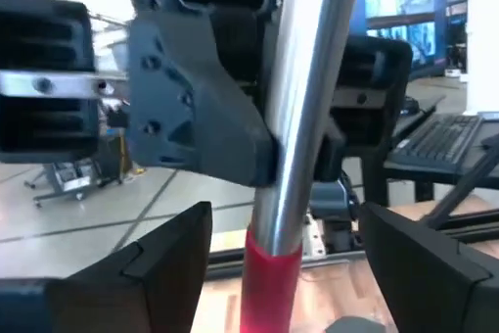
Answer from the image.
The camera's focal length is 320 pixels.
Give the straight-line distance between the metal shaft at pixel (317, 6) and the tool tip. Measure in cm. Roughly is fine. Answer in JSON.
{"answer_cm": 7}
